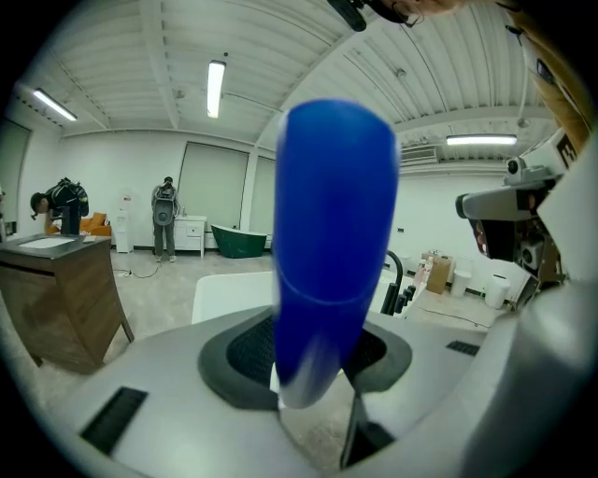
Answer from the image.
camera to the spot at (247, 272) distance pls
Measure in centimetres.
Its depth is about 223.8cm.

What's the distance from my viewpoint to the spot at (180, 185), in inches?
97.1in from the camera.

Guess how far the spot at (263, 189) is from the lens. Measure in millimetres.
I'd estimate 3558mm.

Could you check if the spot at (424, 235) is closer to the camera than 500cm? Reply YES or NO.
YES

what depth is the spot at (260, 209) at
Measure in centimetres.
About 360.1cm from the camera.

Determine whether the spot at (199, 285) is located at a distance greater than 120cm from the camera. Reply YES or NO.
NO

